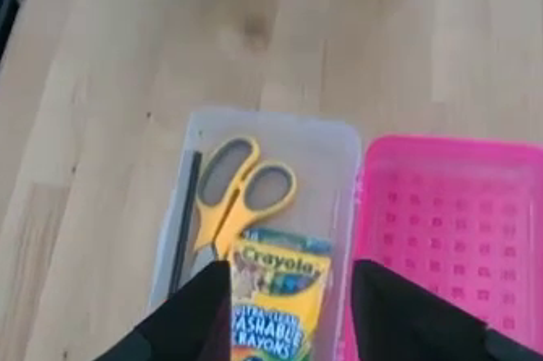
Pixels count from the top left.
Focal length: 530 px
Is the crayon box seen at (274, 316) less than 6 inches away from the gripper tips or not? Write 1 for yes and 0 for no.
0
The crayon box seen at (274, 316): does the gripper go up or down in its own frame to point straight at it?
down
